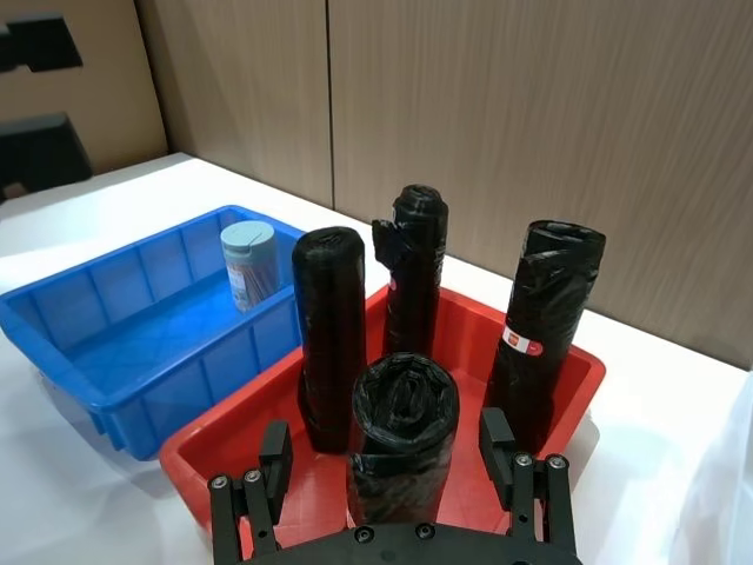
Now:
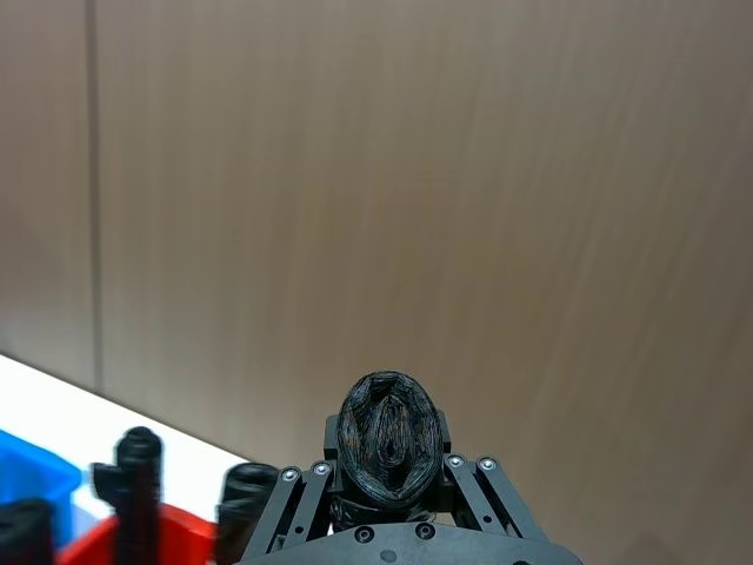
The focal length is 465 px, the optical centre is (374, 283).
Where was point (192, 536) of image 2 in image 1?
[467, 315]
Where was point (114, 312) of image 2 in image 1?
[348, 117]
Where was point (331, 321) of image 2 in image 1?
[623, 84]
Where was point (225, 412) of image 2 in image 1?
[467, 219]
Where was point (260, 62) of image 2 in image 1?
out of view
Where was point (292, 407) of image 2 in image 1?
[552, 207]
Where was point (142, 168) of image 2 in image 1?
out of view
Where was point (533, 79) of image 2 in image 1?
out of view
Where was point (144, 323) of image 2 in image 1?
[379, 124]
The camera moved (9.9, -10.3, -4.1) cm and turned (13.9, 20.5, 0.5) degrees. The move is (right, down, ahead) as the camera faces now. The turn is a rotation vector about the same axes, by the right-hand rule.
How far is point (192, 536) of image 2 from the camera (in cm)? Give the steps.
Match in image 1: (467, 315)
Lens distortion: small
With the camera's turn undone = (467, 315) rotated by (-13.9, -20.5, -0.5) degrees = (299, 433)
Shift in x = 299 - 192 = 107 px
Pixels from centre = 299 - 374 = -75 px
Depth = (focal length · move right - pixels from centre · move ahead) / shift = (465 · 9.9 - (-75) · (-4.1)) / 107 = (4603.5 - 307.5) / 107 = 4296 / 107 = 40.1 cm
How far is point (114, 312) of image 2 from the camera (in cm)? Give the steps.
Match in image 1: (348, 117)
Lens distortion: small
With the camera's turn undone = (348, 117) rotated by (-13.9, -20.5, -0.5) degrees = (175, 229)
Shift in y = 229 - 312 = -83 px
Pixels from centre = 229 - 283 = -54 px
Depth = (focal length · move down - pixels from centre · move ahead) / shift = (465 · (-10.3) - (-54) · (-4.1)) / (-83) = (-4789.5 - 221.4) / (-83) = -5010.9 / (-83) = 60.4 cm
